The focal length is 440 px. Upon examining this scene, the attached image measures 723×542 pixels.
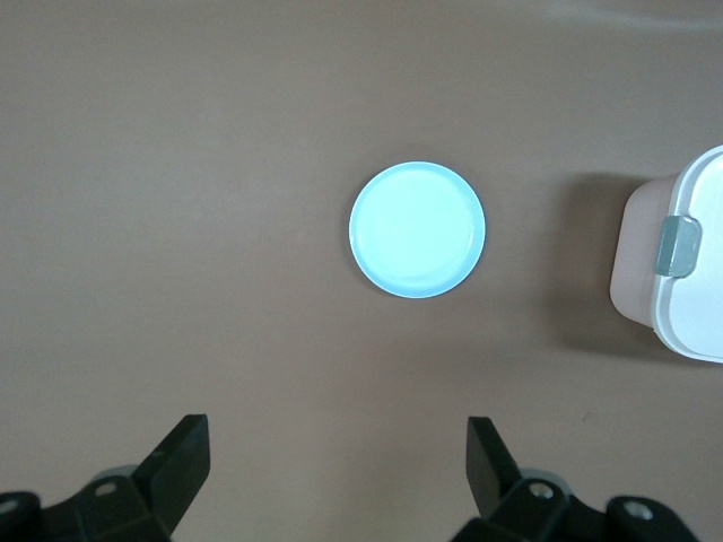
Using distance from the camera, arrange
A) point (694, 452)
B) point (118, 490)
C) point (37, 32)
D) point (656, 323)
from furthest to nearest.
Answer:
point (694, 452)
point (37, 32)
point (656, 323)
point (118, 490)

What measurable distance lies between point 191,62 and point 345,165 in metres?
0.250

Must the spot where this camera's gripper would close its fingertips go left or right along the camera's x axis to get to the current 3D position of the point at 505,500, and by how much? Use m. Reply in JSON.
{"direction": "right", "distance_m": 0.044}

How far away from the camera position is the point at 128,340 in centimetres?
62.6

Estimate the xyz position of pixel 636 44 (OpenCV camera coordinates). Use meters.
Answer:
(0.373, -0.318, 0.597)

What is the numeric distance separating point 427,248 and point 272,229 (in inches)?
8.59

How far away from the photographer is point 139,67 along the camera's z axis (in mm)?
590

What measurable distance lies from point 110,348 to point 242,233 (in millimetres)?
256

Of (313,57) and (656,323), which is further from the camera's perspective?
(313,57)

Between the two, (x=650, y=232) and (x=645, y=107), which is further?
(x=645, y=107)

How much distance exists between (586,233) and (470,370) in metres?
0.258

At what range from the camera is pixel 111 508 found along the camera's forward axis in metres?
0.097

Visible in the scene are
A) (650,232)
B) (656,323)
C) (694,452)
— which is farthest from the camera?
(694,452)

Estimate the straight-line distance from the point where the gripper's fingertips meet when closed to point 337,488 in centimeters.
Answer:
55.1

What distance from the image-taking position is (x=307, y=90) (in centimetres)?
59.6

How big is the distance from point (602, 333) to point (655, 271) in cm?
18.1

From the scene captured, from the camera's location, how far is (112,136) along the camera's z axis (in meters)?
0.599

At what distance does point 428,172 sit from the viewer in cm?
59.9

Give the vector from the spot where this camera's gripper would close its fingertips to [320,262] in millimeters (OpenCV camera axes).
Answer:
(-53, -81, 455)

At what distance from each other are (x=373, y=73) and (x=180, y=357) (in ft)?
1.585

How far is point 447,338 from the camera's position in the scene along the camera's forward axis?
63.2cm

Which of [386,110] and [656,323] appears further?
[386,110]

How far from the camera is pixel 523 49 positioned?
0.595 metres

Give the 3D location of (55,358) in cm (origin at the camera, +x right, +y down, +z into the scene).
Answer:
(-44.7, 12.0, 62.7)

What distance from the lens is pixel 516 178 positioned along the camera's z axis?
2.007 ft

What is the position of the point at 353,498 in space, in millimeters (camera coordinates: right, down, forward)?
(-18, 334, 654)

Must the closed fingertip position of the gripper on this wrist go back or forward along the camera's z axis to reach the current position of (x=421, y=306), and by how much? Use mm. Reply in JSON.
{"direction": "forward", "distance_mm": 463}
